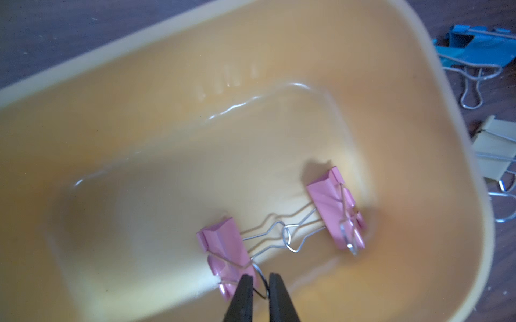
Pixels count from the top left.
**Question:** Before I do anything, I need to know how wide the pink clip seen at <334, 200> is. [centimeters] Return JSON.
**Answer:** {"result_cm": 3}

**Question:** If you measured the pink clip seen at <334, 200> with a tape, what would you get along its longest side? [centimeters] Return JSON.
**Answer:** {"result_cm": 6}

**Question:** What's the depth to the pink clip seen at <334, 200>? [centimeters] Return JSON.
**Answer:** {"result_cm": 14}

